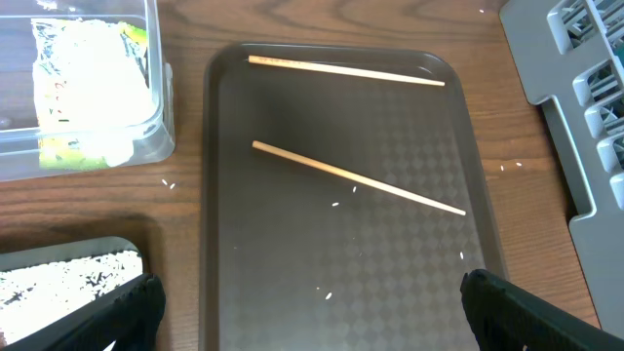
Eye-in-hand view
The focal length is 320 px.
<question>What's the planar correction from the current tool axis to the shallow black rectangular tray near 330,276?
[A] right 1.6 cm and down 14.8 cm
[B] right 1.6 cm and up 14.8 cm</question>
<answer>[A]</answer>
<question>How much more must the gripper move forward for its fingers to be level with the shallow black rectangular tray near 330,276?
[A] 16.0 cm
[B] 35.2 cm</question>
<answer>[A]</answer>
